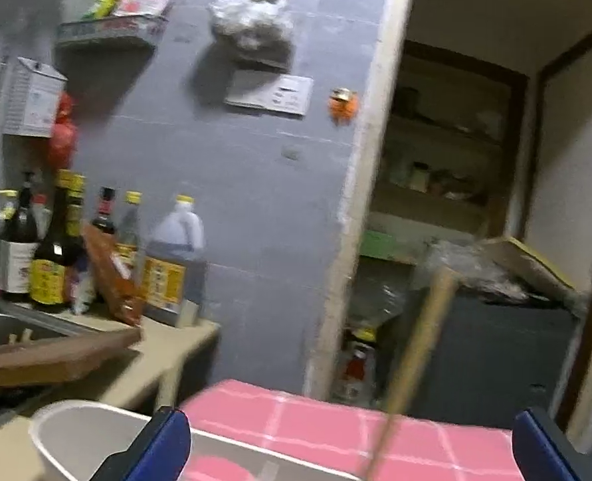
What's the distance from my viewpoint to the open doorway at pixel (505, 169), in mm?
1941 mm
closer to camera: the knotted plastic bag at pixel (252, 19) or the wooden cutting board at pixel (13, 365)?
The wooden cutting board
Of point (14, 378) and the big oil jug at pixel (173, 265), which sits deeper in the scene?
The big oil jug at pixel (173, 265)
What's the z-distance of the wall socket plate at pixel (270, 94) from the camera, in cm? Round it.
83 cm
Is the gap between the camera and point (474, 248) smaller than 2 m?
Yes
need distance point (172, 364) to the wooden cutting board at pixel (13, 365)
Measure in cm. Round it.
28 cm
